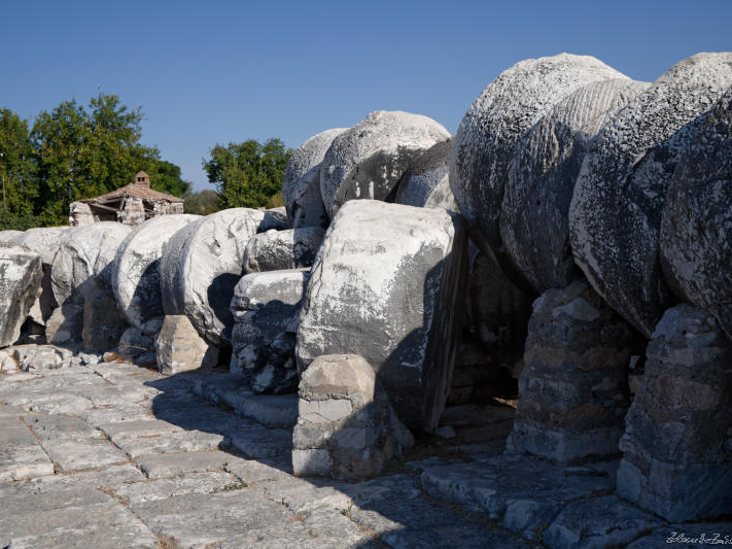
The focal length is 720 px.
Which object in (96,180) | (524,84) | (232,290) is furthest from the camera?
(96,180)

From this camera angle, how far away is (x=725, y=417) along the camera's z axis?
279cm

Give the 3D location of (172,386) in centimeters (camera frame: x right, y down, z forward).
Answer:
(-178, 103, 664)

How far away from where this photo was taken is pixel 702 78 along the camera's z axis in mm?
3153

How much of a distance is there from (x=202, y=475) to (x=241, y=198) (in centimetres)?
2802

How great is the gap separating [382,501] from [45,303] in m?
8.92

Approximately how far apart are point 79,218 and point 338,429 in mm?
20207

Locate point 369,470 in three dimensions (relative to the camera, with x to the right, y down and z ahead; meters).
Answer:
(0.02, 1.01, 3.69)

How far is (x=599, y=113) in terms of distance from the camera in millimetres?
3700

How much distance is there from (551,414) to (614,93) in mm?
1716

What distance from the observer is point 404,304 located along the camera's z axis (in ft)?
12.9

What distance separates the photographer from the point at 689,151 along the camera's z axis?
2721 mm

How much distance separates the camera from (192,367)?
23.8ft

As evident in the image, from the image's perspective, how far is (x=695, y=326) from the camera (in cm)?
280

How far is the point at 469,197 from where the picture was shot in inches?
182

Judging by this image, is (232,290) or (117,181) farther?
(117,181)

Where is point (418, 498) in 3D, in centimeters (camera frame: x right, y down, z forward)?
(25, 106, 340)

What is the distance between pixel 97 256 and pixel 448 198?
5.75 meters

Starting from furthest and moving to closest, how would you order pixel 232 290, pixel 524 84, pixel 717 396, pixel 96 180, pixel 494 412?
pixel 96 180 > pixel 232 290 > pixel 494 412 > pixel 524 84 > pixel 717 396

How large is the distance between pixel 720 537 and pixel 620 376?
1214mm

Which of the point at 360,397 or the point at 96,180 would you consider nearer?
the point at 360,397

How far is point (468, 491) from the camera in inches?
128

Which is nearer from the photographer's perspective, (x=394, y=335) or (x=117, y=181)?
(x=394, y=335)
